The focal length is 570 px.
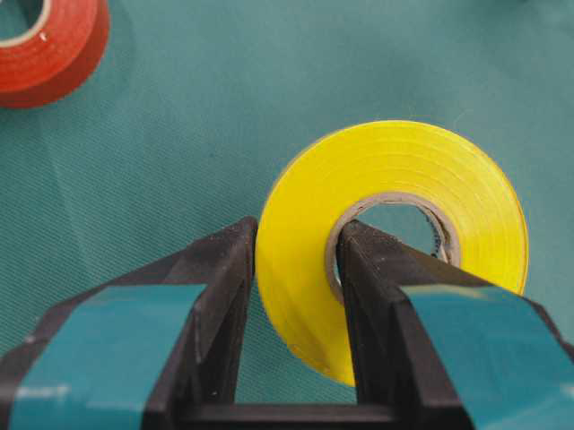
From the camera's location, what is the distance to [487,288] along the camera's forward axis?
0.096m

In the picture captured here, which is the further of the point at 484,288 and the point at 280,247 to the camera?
the point at 280,247

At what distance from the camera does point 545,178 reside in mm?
241

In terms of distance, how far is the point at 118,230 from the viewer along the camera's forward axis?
9.15 inches

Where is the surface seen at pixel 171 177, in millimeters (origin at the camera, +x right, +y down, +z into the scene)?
(-44, -14, 237)

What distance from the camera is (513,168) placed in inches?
9.51

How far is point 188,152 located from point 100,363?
168mm

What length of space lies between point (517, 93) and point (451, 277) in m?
0.169

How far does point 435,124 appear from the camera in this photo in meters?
0.244

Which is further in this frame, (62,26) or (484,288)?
(62,26)

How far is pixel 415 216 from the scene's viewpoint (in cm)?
23.7

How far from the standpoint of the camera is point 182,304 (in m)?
0.097

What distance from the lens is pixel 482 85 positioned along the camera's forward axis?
0.814 feet

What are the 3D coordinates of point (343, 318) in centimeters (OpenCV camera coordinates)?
(1.7, 2.8, 15.1)

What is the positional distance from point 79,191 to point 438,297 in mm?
181

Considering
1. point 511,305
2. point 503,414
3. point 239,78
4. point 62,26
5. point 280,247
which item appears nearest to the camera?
point 503,414

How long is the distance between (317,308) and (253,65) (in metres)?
0.132

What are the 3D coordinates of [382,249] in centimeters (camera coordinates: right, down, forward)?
(2.3, 0.8, 12.5)

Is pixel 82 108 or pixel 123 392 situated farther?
pixel 82 108

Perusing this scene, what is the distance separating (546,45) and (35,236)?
0.235 metres

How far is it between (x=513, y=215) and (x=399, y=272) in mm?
49

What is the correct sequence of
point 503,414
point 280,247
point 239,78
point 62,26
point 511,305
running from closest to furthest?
point 503,414 < point 511,305 < point 280,247 < point 62,26 < point 239,78

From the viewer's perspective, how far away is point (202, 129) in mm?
241
